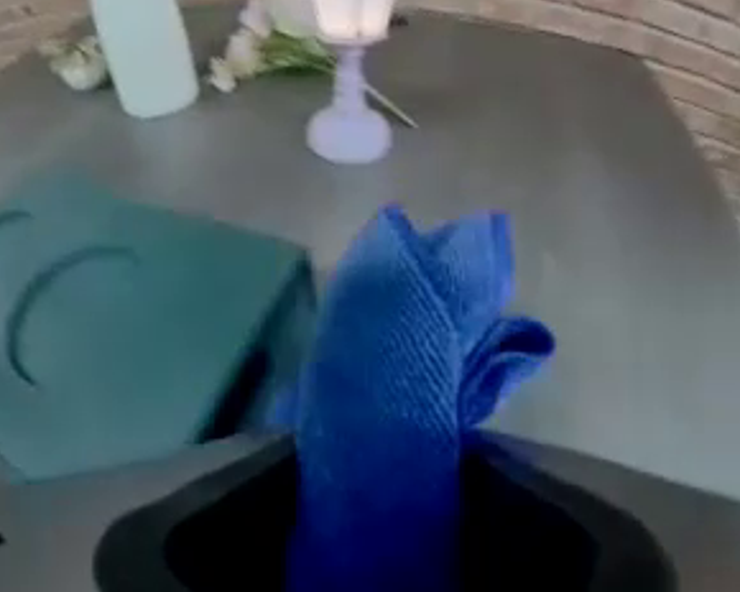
Q: Tell me how far into the scene the cloth near (394,432) sits, measured from the camera.
A. 8 cm
B. 12 cm
C. 5 cm
A: A.
Q: In this image, is the point at (335,378) over 20 cm away from the camera?
A. No
B. Yes
A: A.
Q: Order the point at (190,169) and the point at (669,121) by distance to the camera: which is closest?
A. the point at (669,121)
B. the point at (190,169)
A: B.
